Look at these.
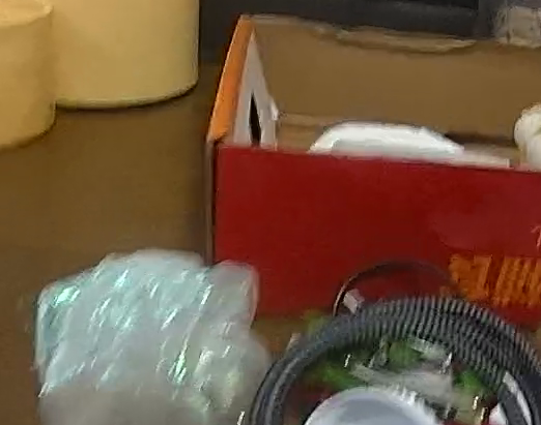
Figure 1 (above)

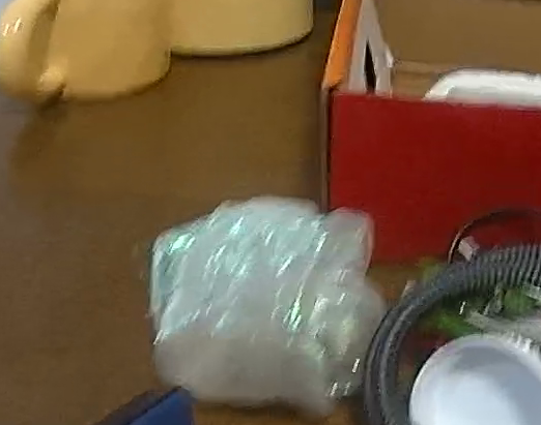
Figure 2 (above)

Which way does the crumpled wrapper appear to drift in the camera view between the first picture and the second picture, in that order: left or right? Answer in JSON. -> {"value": "right"}
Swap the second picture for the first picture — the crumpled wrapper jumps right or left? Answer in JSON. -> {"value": "left"}
